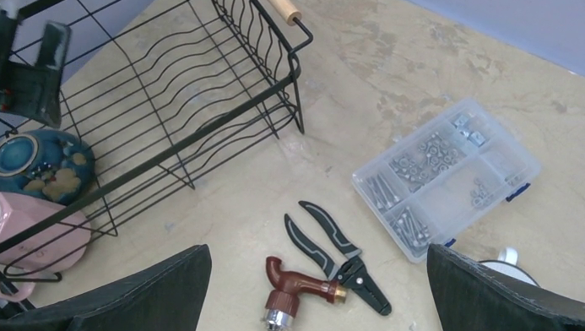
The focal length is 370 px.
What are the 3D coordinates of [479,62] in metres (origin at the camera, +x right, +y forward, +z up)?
(0.292, 0.543, 0.161)

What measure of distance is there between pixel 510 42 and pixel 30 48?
75.5cm

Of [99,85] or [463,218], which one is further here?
[99,85]

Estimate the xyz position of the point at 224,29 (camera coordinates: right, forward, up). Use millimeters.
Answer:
(-118, 647, 238)

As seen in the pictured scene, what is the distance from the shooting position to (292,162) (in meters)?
0.529

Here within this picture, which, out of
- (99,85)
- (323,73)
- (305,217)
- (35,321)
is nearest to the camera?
(35,321)

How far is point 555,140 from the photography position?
476 mm

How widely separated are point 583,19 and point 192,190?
59.1cm

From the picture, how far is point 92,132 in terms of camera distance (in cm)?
60.5

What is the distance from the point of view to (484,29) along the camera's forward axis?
56.2 cm

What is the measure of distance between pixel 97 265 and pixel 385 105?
0.462 metres

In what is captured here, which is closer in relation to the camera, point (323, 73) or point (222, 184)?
point (222, 184)

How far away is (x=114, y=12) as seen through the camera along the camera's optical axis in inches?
25.93

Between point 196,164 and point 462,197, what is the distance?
0.372 m

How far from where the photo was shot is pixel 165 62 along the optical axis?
2.098ft

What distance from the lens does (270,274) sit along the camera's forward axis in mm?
455

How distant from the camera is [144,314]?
9.3cm

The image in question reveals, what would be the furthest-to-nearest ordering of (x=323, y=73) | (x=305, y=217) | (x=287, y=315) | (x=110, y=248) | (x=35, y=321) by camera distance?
1. (x=323, y=73)
2. (x=110, y=248)
3. (x=305, y=217)
4. (x=287, y=315)
5. (x=35, y=321)

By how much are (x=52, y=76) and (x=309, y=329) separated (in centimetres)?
38.8

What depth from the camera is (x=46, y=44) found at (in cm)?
38.0

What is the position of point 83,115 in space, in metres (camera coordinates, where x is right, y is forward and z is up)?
(-0.339, 0.621, 0.082)

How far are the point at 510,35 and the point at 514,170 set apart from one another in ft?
0.813

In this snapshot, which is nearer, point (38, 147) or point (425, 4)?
point (38, 147)
